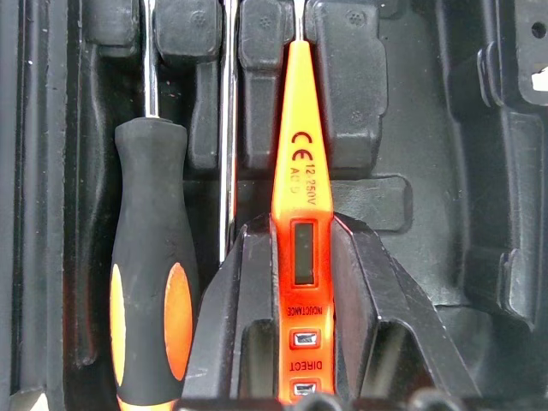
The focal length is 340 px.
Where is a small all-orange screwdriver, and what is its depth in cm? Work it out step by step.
Pixel: (295, 172)
Edges: (271, 202), (331, 201)
Size in the image = sqrt((331 - 271)^2 + (202 - 201)^2) = 60 px
Physical size: about 1.6 cm
Distance from the camera = focal length * physical size / size in the image = 340 * 1.6 / 60 = 9.1 cm
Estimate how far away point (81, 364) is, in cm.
8.7
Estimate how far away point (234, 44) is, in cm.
9.5
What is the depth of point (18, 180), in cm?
8.1
